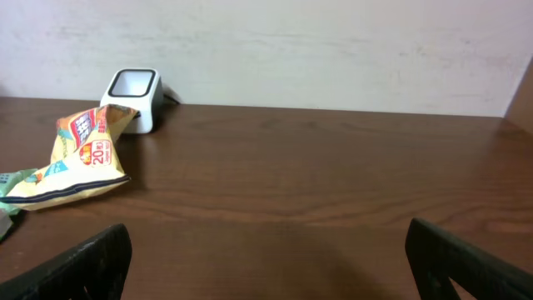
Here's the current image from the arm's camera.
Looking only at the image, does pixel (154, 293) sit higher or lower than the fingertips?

lower

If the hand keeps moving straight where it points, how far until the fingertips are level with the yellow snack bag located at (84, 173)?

7.5 inches

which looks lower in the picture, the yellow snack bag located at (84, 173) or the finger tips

the finger tips

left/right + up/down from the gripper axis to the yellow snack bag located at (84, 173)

8.0 inches to the left; 3.2 inches down

